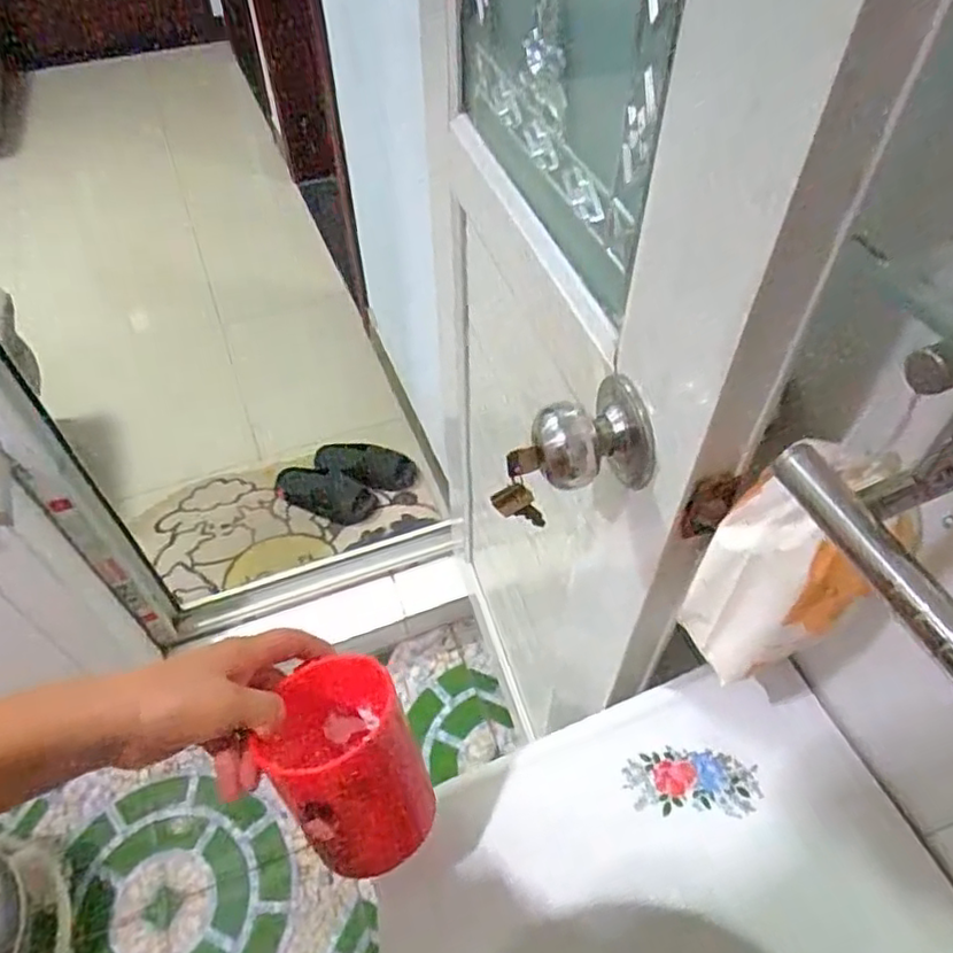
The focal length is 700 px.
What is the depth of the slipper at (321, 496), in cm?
167.9
